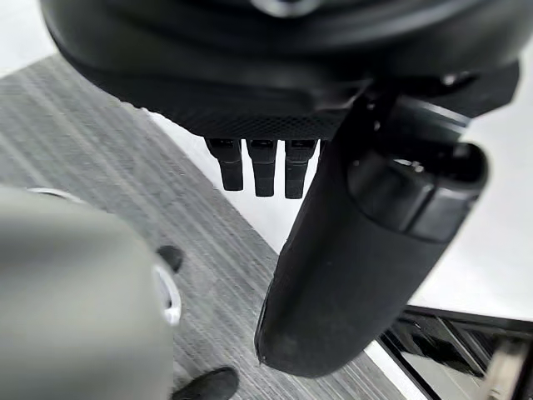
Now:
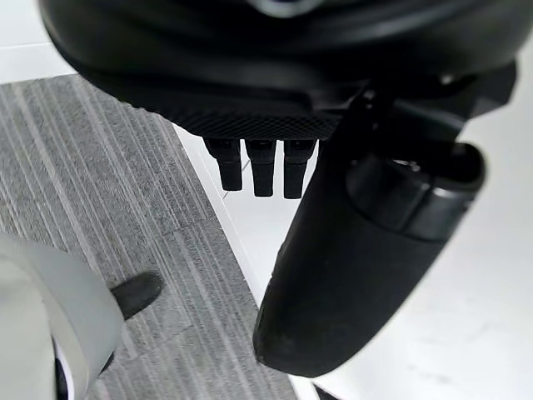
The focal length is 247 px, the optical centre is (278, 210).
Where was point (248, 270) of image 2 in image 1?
[254, 217]
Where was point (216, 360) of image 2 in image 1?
[250, 302]
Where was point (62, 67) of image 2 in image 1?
[3, 69]
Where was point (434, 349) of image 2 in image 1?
hidden
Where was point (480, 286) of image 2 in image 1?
hidden
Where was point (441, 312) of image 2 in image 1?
hidden
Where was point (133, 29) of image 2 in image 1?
on the gripper
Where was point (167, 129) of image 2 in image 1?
hidden
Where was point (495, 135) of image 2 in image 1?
out of view
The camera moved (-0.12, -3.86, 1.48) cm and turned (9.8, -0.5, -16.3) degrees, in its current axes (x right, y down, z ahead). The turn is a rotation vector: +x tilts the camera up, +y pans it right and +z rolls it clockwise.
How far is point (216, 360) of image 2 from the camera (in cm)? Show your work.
Match in image 1: (250, 302)
Lens distortion: small
Without the rotation = (250, 302) rotated by (-9.8, 0.5, 16.3) degrees = (217, 340)
Disparity in y = 340 - 360 = -20 px
Pixels from centre = 340 - 210 = 130 px
Depth = (focal length * move down - pixels from centre * move ahead) / disparity = (247 * (-3.86) - 130 * 1.48) / (-20) = (-953.42 - 192.4) / (-20) = -1145.82 / (-20) = 57.3 cm
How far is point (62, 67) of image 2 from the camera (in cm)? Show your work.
Match in image 1: (3, 69)
Lens distortion: too large to triangulate
Estimated depth ≈ 55.7 cm
